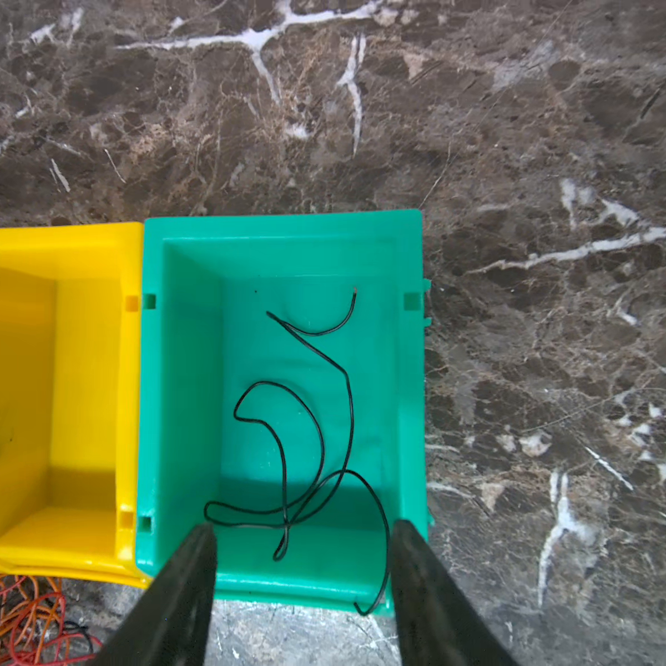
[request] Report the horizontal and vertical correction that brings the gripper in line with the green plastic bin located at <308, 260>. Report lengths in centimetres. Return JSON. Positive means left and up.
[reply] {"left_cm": -1, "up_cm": 3}
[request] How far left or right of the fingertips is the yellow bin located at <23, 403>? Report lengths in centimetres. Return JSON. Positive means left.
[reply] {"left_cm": 17}
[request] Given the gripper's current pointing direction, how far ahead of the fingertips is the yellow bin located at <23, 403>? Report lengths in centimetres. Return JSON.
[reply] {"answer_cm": 13}
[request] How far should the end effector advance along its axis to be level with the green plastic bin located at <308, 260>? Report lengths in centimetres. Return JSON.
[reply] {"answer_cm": 12}
